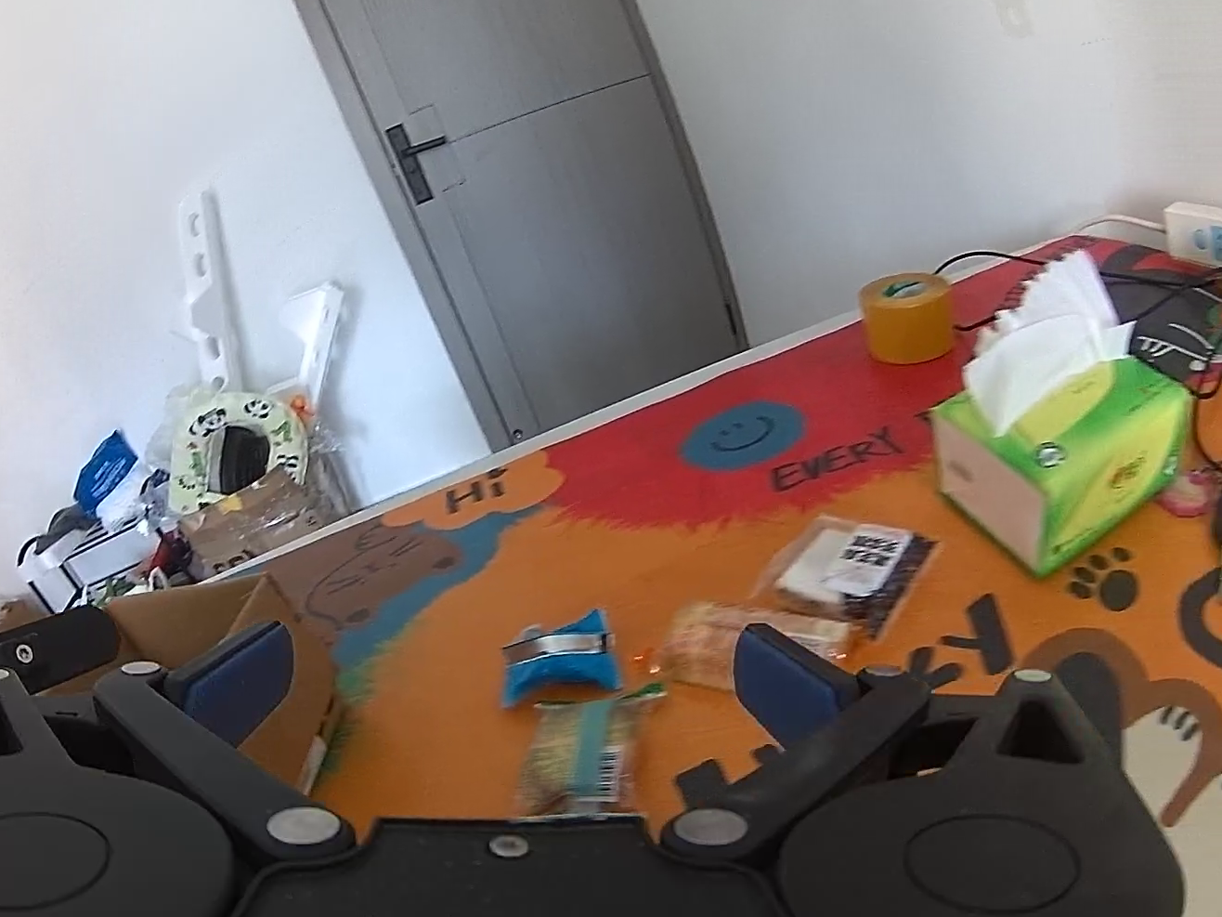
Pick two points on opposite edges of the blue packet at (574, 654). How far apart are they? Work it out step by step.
Actual span ≈ 5.4 cm
Endpoints: (507, 665), (611, 649)
Span in the image = √((611 − 507)² + (665 − 649)²) = 105 px
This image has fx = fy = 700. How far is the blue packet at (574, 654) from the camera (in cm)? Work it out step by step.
Distance from the camera = focal length × actual span / span in the image = 700 × 5.4 / 105 = 36.0 cm
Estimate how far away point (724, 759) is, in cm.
26.9
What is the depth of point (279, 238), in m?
1.798
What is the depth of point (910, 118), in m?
0.832
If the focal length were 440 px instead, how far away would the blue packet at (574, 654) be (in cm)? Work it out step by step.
Distance from the camera = focal length × actual span / span in the image = 440 × 5.4 / 105 = 22.6 cm
